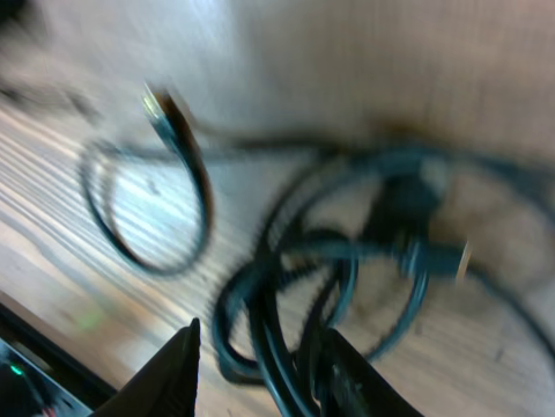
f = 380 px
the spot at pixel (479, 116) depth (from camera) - 5.8 in.
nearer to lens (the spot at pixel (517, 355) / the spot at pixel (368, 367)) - The spot at pixel (368, 367).
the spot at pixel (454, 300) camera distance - 6.9 in.
